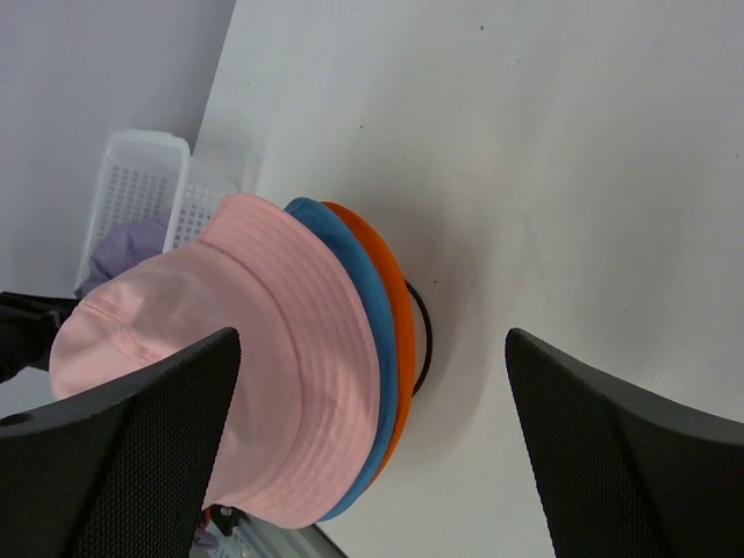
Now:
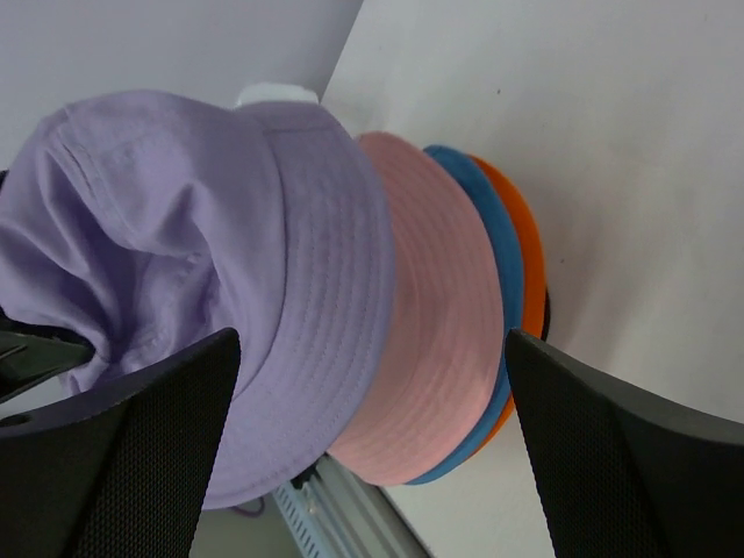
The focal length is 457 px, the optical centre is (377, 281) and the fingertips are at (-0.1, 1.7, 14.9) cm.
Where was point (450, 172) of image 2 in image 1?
[315, 226]
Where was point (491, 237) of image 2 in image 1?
[358, 287]
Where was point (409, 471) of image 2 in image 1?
[316, 511]
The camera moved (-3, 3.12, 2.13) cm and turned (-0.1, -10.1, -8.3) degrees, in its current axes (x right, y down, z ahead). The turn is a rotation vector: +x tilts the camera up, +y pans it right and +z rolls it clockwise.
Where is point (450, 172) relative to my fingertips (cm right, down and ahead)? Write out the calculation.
In image 1: (315, 226)
Lens distortion: small
Corrected for the turn = (315, 226) rotated by (0.1, 10.1, 8.3) degrees = (404, 223)
Shift in y = 223 - 172 = 51 px
Pixels from centre = 223 - 281 = -58 px
Depth = (focal length * move down - pixels from centre * move ahead) / shift = (457 * 3.12 - (-58) * 2.13) / 51 = (1425.84 - (-123.54)) / 51 = 1549.38 / 51 = 30.4 cm
Right of the camera = (x - centre x) * depth / focal length = (450 - 377) * 30.4 / 457 = 4.9 cm
Down from the camera = (y - centre y) * depth / focal length = (172 - 281) * 30.4 / 457 = -7.3 cm
From the fingertips = (right, down, depth) - fingertips = (4.9, -7.3, 30.4) - (-0.1, 1.7, 14.9) = (5.0, -9.0, 15.5) cm
Between the fingers? no
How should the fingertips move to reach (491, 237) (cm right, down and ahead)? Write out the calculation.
In image 1: (358, 287)
Lens distortion: small
Corrected for the turn = (358, 287) rotated by (0.1, 10.1, 8.3) degrees = (438, 289)
Shift in x = 438 - 491 = -53 px
Pixels from centre = 438 - 377 = 61 px
Depth = (focal length * move right - pixels from centre * move ahead) / shift = (457 * (-3) - 61 * 2.13) / (-53) = (-1371 - 129.93) / (-53) = -1500.93 / (-53) = 28.3 cm
Right of the camera = (x - centre x) * depth / focal length = (491 - 377) * 28.3 / 457 = 7.1 cm
Down from the camera = (y - centre y) * depth / focal length = (237 - 281) * 28.3 / 457 = -2.7 cm
From the fingertips = (right, down, depth) - fingertips = (7.1, -2.7, 28.3) - (-0.1, 1.7, 14.9) = (7.2, -4.4, 13.4) cm
Between the fingers? no
